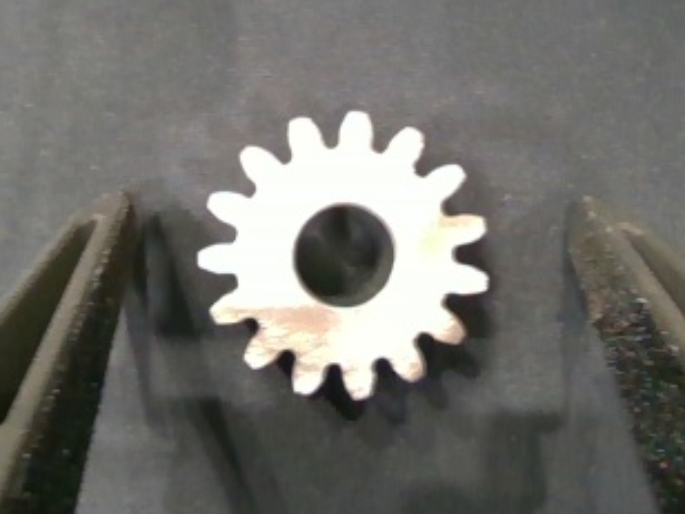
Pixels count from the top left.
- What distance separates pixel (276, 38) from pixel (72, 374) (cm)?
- 7.2 centimetres
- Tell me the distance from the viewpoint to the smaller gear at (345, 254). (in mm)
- 131 millimetres
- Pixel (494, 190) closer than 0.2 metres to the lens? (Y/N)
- Y
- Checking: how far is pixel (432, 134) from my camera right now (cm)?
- 13.2 centimetres
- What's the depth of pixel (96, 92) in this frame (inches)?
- 5.0 inches
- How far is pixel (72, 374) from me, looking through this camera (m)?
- 0.084 metres
